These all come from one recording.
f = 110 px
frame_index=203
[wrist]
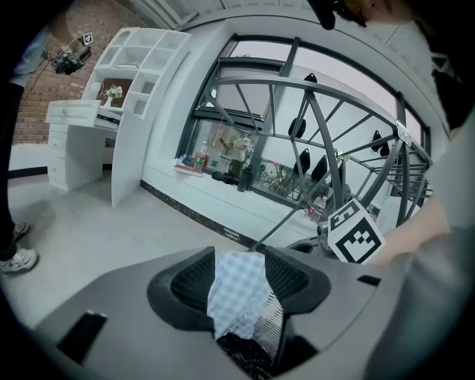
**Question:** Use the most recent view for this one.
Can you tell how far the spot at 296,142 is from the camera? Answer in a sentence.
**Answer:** The spot at 296,142 has a depth from the camera of 966 millimetres.

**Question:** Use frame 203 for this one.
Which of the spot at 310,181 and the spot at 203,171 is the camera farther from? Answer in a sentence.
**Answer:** Between the spot at 203,171 and the spot at 310,181, the one that lies farther from the camera is the spot at 203,171.

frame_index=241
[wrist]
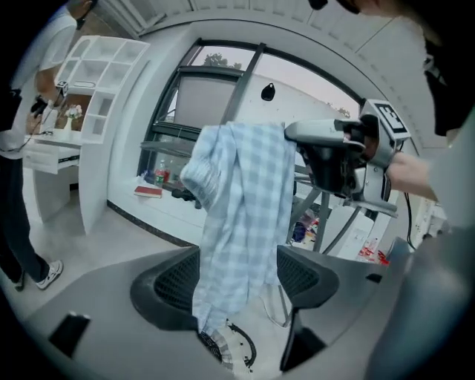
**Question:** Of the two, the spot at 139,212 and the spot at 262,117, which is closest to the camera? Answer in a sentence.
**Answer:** In the depth comparison of the spot at 139,212 and the spot at 262,117, the closer one is the spot at 139,212.

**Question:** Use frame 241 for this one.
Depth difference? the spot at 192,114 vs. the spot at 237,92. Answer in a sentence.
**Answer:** The range offset of the spot at 192,114 beyond the spot at 237,92 is 144 millimetres.

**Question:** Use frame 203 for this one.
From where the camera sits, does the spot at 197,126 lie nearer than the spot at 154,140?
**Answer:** no

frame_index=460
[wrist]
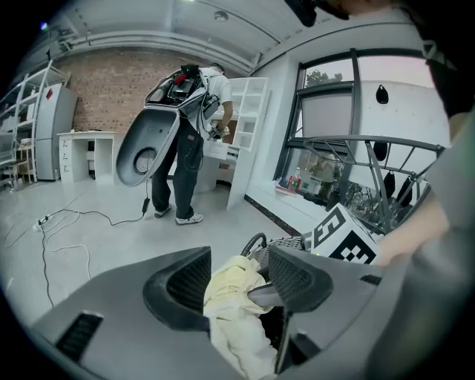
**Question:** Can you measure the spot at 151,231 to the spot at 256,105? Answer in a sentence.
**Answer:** The spot at 151,231 and the spot at 256,105 are 1873 millimetres apart.

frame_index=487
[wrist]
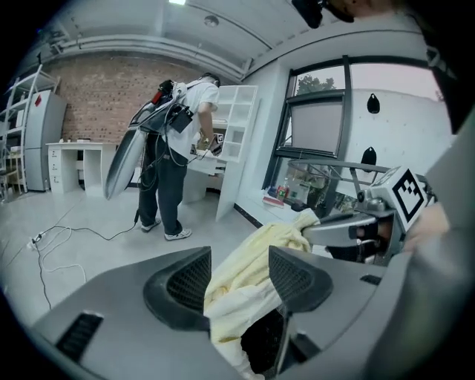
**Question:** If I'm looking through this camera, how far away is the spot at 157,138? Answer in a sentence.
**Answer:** Measured from the camera, the spot at 157,138 is 556 millimetres away.

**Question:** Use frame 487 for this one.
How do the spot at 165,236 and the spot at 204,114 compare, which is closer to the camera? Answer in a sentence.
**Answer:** The spot at 165,236 and the spot at 204,114 differ in depth, and the closer of them is the spot at 204,114.

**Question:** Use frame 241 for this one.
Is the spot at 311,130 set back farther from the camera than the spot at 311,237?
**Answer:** no

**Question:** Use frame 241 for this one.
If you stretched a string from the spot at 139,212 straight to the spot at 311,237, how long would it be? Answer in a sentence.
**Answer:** The actual distance between the spot at 139,212 and the spot at 311,237 is close to 1673 millimetres.

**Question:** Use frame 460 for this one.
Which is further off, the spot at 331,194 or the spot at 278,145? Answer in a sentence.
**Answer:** Seen from the camera, of the spot at 331,194 and the spot at 278,145 the further one is the spot at 278,145.

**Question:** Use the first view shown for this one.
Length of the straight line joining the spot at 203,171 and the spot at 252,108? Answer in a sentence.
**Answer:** The spot at 252,108 lies at a distance from the spot at 203,171 of about 878 millimetres.

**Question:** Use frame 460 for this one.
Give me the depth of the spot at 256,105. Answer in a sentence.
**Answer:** Judging by eye, the spot at 256,105 is 1361 millimetres from the camera.

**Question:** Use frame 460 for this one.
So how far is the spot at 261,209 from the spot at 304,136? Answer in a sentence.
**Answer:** The actual distance between the spot at 261,209 and the spot at 304,136 is close to 1178 millimetres.

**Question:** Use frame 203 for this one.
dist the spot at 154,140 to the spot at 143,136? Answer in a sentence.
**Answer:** The 3D distance between the spot at 154,140 and the spot at 143,136 comes to 127 millimetres.

